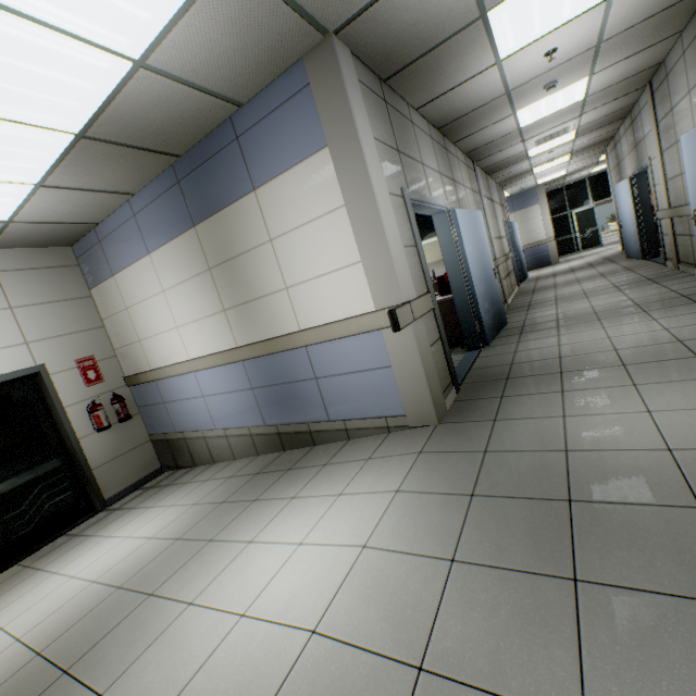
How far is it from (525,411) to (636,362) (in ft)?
4.10

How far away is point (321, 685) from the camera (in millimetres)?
1304

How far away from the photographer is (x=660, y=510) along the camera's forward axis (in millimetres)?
1599

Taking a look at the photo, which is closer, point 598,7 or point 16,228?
point 598,7

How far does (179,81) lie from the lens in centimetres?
270

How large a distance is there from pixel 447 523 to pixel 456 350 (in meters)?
3.95

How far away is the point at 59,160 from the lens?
3.22 m

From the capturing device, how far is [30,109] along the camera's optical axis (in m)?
2.52

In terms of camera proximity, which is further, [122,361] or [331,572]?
[122,361]

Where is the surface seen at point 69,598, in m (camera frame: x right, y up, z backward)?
(-2.25, -2.02, -2.80)

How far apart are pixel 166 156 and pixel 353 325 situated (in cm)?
271

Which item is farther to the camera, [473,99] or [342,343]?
[473,99]

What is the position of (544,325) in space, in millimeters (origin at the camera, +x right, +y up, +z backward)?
(3069, 349, -5441)

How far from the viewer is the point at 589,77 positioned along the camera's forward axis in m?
5.04

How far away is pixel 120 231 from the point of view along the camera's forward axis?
4.70 meters

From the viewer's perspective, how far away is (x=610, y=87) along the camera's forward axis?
565cm

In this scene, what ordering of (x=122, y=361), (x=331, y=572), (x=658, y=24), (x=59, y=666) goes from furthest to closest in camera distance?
1. (x=122, y=361)
2. (x=658, y=24)
3. (x=59, y=666)
4. (x=331, y=572)

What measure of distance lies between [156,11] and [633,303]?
6306mm

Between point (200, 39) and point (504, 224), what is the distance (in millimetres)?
10057

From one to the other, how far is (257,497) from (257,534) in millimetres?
693

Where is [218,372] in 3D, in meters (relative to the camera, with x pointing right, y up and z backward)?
(-1.69, -0.32, -4.52)

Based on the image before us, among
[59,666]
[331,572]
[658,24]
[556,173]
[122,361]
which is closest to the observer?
[331,572]

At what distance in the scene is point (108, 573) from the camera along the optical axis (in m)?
2.96
